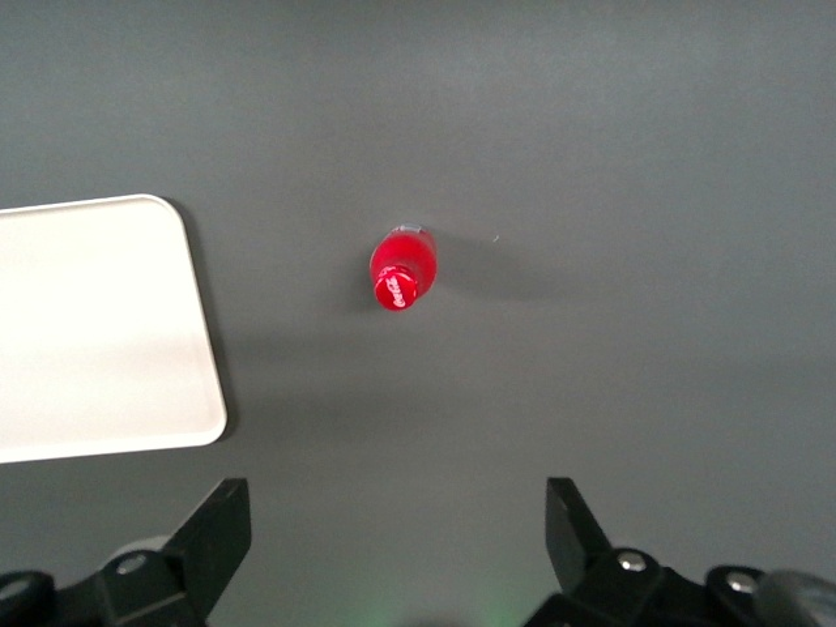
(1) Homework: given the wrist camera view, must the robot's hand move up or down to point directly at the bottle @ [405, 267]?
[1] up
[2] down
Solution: [1] up
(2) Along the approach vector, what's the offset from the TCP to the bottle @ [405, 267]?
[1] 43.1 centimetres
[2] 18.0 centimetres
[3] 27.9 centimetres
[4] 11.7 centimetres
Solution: [2] 18.0 centimetres
